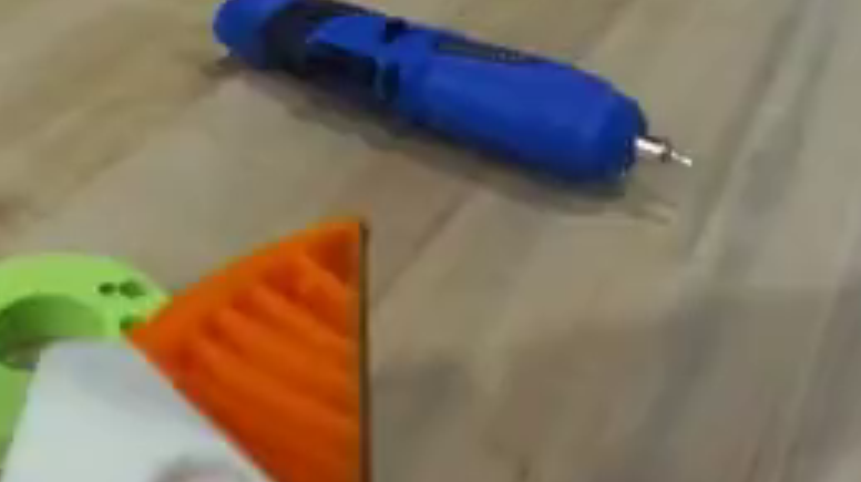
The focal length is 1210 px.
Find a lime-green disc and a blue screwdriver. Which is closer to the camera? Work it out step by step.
Lime-green disc: at (31, 300), depth ≈ 40.5 cm
Blue screwdriver: at (496, 98), depth ≈ 50.2 cm
Comparison: 40.5 < 50.2
Answer: lime-green disc
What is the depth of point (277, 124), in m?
0.542
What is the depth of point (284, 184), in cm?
50.2
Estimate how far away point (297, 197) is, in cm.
49.5
